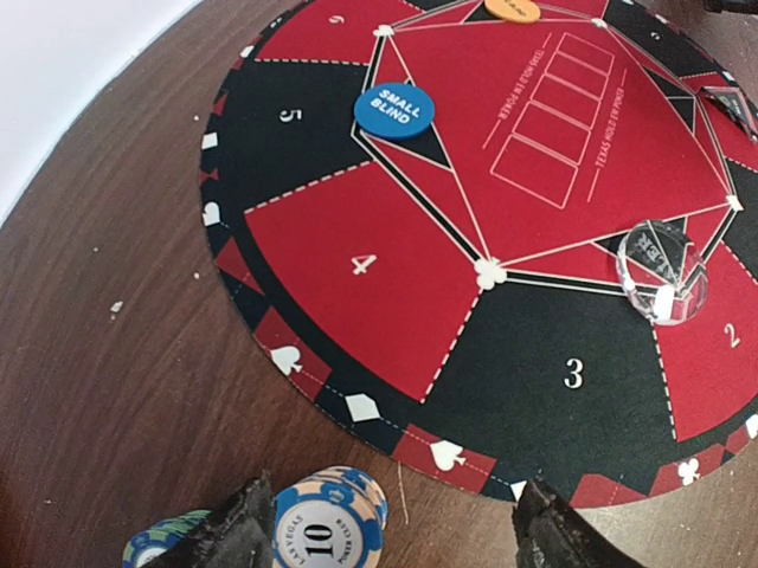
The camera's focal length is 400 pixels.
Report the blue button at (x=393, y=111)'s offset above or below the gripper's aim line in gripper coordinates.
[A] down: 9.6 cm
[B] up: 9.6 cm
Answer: [B] up: 9.6 cm
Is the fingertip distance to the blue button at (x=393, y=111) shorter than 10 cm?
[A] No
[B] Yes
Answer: [A] No
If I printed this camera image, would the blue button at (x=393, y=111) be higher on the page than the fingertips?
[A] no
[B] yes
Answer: [B] yes
